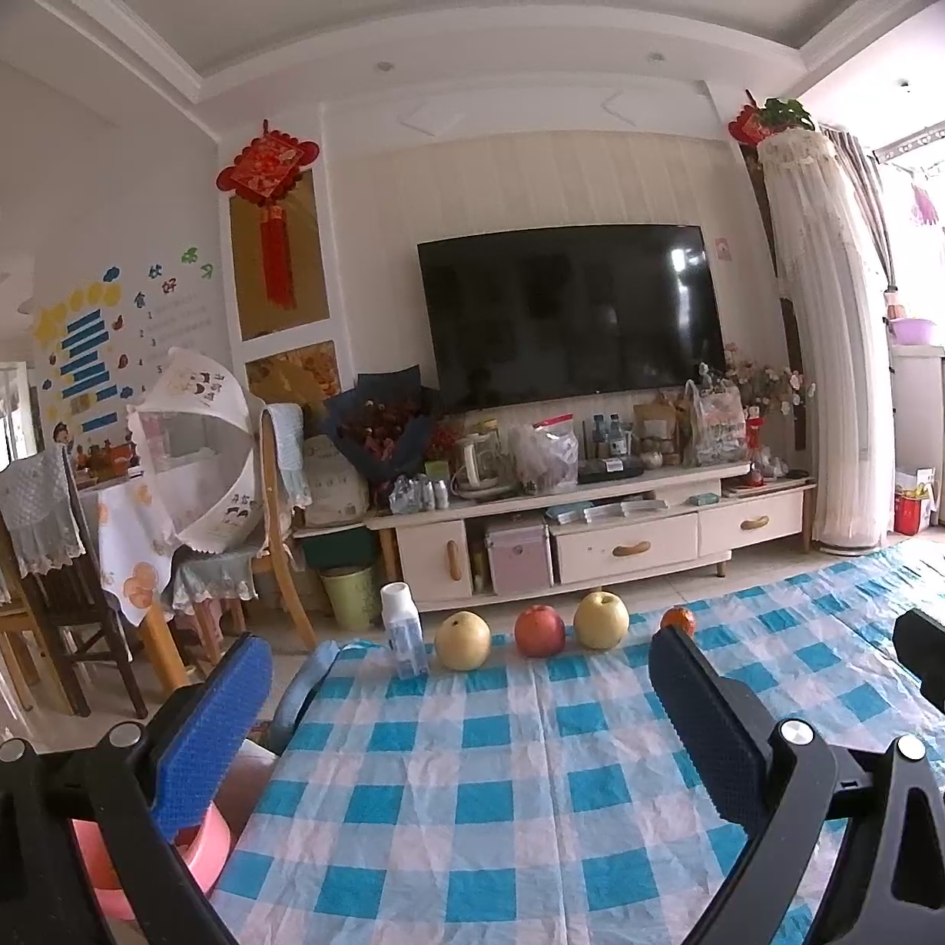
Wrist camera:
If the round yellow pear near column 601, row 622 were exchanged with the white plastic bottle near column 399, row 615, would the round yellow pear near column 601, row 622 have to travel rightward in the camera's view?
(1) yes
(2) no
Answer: 2
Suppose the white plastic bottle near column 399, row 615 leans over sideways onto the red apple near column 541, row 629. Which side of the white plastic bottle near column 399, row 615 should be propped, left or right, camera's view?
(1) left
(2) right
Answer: 2
